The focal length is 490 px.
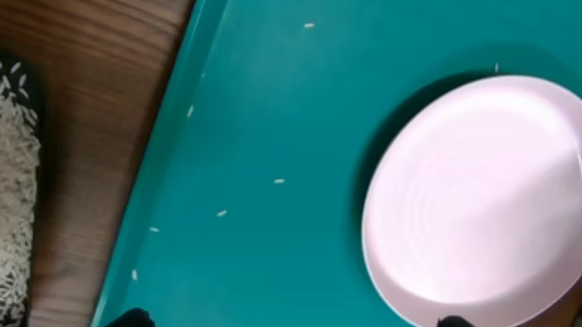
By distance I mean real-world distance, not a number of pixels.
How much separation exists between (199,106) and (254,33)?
52 millimetres

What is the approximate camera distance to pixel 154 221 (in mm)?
292

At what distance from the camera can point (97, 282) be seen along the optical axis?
298 millimetres

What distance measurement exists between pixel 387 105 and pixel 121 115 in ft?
0.526

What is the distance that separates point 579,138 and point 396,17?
0.532 ft

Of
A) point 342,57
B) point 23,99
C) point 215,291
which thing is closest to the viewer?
point 23,99

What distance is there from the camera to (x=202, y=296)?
1.034ft

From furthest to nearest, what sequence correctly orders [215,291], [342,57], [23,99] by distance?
[215,291], [342,57], [23,99]

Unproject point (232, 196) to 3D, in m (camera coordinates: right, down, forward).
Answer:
(-0.036, 0.020, 0.300)

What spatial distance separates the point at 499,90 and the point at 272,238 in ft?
0.587

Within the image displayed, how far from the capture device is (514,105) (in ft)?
1.081

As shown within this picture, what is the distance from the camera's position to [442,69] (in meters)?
0.310

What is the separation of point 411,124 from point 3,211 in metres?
0.243

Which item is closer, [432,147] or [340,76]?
[340,76]

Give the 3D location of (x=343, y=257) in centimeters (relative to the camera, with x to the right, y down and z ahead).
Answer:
(3.6, 6.5, 33.3)

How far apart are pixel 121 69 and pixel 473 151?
0.232m

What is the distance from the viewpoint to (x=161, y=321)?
31.3cm

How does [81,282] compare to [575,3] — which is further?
[575,3]

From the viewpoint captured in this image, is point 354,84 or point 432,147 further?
point 432,147

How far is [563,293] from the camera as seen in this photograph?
367 millimetres

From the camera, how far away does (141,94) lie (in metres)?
0.272

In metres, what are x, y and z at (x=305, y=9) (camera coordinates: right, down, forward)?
(0.008, -0.088, 0.278)

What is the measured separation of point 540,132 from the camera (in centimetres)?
33.9
